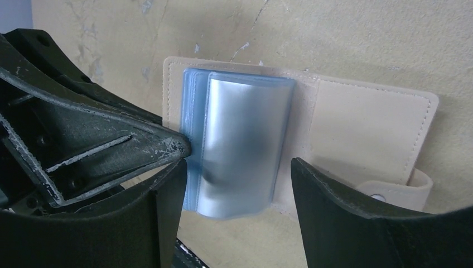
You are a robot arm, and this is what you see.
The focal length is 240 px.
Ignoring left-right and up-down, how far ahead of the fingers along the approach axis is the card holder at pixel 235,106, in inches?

0.6 in

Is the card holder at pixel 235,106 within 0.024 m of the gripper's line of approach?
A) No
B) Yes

A

